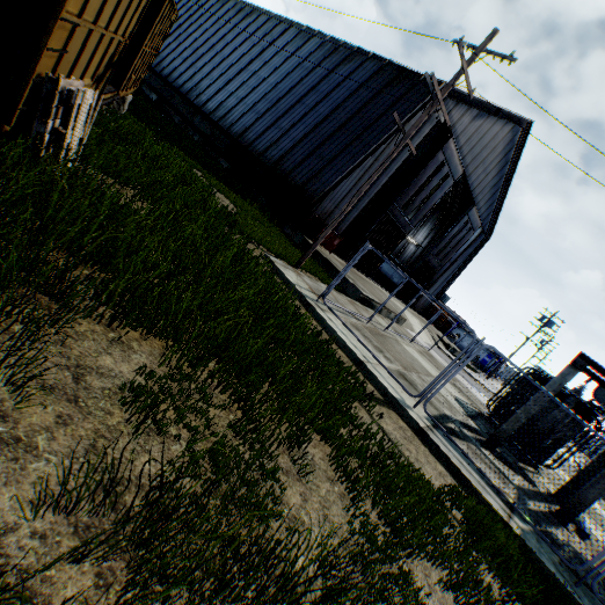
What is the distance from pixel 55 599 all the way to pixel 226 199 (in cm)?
1494

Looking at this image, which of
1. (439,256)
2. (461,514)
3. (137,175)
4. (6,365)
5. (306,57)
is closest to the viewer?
(6,365)

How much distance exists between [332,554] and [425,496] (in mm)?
2656

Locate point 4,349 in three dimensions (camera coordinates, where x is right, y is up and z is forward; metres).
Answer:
(-2.09, -0.32, 2.60)

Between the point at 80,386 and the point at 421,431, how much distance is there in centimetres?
676

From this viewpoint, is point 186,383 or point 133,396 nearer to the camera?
point 133,396

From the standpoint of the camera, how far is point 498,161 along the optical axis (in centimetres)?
2945

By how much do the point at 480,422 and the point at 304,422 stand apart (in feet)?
38.1

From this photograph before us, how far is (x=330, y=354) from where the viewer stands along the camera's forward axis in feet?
24.3

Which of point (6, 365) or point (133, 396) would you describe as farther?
point (133, 396)

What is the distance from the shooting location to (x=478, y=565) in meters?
4.80

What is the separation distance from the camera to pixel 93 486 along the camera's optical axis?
2.31 metres

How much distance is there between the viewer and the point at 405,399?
28.4 feet

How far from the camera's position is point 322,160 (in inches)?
807

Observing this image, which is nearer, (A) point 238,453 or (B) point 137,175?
(A) point 238,453

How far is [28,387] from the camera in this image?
2.36 meters

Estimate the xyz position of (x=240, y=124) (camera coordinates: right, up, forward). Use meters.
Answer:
(-4.20, 12.07, 24.50)

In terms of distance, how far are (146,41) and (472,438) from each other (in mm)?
14727

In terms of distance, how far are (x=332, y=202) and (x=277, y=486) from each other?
1910 cm

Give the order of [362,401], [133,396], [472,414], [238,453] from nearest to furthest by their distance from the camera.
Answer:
[133,396] → [238,453] → [362,401] → [472,414]

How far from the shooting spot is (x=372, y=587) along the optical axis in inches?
125

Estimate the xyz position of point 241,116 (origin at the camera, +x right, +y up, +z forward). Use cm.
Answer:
(-417, 1276, 2473)

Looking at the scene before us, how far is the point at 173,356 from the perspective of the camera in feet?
12.9
